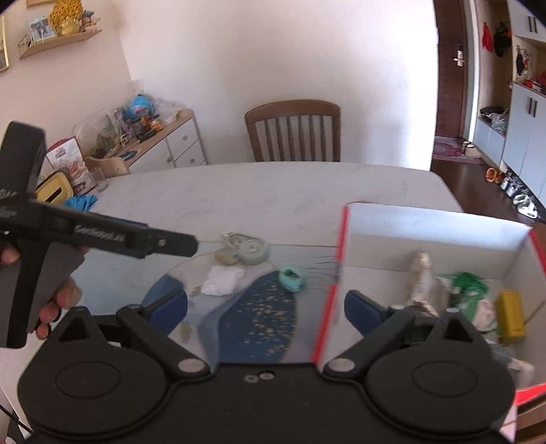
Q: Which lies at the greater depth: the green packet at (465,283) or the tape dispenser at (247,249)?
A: the tape dispenser
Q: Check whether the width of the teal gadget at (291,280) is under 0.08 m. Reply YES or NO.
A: YES
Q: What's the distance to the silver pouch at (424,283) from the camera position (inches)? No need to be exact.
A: 10 in
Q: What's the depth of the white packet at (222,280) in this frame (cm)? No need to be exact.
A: 35 cm
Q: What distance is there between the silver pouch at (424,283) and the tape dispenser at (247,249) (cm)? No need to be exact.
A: 26 cm
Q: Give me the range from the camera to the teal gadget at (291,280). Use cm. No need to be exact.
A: 33 cm
